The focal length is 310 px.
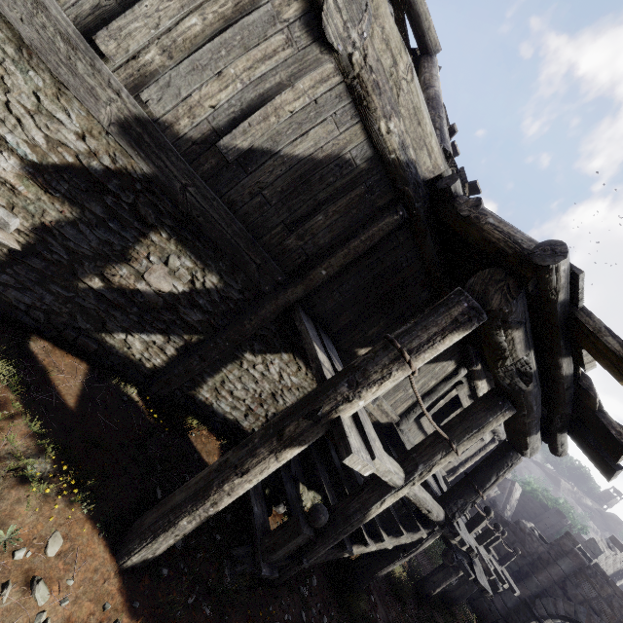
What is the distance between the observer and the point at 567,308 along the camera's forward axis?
3211 millimetres

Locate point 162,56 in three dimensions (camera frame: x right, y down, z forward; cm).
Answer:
(-144, -246, 301)

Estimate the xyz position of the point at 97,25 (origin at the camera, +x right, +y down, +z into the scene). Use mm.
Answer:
(-1904, -2546, 2775)

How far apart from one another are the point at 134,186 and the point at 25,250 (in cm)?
140

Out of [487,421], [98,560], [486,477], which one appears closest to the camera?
[98,560]

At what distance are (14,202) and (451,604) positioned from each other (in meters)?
14.9

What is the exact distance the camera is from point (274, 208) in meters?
4.15

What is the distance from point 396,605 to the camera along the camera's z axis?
24.6ft

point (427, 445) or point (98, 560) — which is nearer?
point (98, 560)

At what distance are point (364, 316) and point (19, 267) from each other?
4760mm

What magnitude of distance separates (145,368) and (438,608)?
1138 cm

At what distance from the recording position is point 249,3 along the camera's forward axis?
3.06 metres

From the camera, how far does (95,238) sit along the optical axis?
3.58 metres

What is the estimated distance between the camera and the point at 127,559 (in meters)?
3.14

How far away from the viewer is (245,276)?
4.50m

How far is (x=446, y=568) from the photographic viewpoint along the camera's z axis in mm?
9008

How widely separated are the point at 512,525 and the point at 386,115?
1761 cm

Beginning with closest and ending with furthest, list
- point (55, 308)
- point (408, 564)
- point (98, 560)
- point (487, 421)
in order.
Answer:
1. point (98, 560)
2. point (55, 308)
3. point (487, 421)
4. point (408, 564)

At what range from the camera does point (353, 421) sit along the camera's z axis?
3.49 m

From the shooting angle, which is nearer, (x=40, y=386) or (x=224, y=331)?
(x=40, y=386)

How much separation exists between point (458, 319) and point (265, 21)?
3570 millimetres

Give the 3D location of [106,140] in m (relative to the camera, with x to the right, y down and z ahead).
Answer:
(-2.08, -1.73, 3.16)

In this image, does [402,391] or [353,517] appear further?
[402,391]
